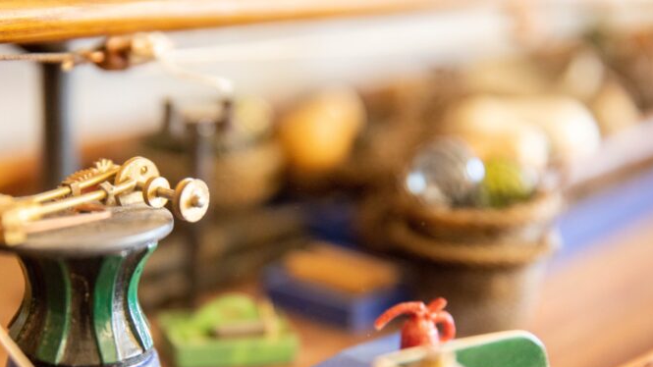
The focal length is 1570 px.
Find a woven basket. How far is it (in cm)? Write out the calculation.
Pixel: (478, 259)
Endpoints: (388, 243), (545, 263)
Apparent size = √((545 − 388)² + (263 − 243)²) = 158 px
Actual size ≈ 2.4 cm
Depth = focal length × actual size / apparent size = 1570 × 2.4 / 158 = 23.8 cm
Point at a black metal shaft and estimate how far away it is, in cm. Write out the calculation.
Pixel: (56, 119)
Endpoints: (52, 44), (58, 183)
Apparent size = √((58 − 52)² + (183 − 44)²) = 139 px
Actual size ≈ 2.3 cm
Depth = focal length × actual size / apparent size = 1570 × 2.3 / 139 = 26.0 cm
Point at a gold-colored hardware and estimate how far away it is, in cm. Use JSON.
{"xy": [77, 200], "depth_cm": 17.5}
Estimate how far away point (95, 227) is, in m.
0.17
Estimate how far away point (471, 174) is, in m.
0.24
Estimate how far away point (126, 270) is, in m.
0.18
